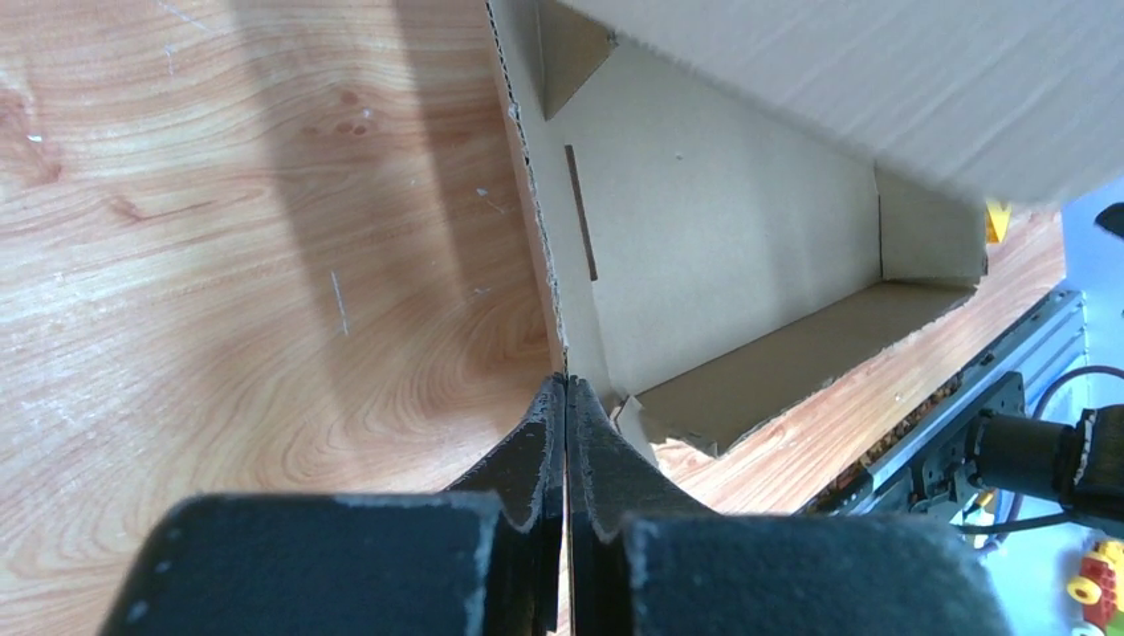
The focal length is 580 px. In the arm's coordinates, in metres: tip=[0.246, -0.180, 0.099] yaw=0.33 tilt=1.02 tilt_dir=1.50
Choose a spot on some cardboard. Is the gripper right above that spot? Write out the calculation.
Cardboard: at (746, 255)
Spot straight below the gripper: (443, 368)
Offset right in the picture ≈ 0.171 m
Offset up in the picture ≈ 0.059 m
Picture right, in the arm's axes = (cos(yaw), sin(yaw)) = (cos(0.33), sin(0.33)) = (0.946, 0.324)
Picture up, in the arm's axes = (-sin(yaw), cos(yaw)) = (-0.324, 0.946)
Move = offset right × picture right + offset up × picture up = 0.171 × (0.946, 0.324) + 0.059 × (-0.324, 0.946) = (0.143, 0.111) m
Goal = tip + move = (0.246, -0.180) + (0.143, 0.111) = (0.389, -0.069) m
Length of the move = √(0.143² + 0.111²) = 0.181 m
Lined up (within 0.02 m)? 0.181 ≥ 0.02, so no
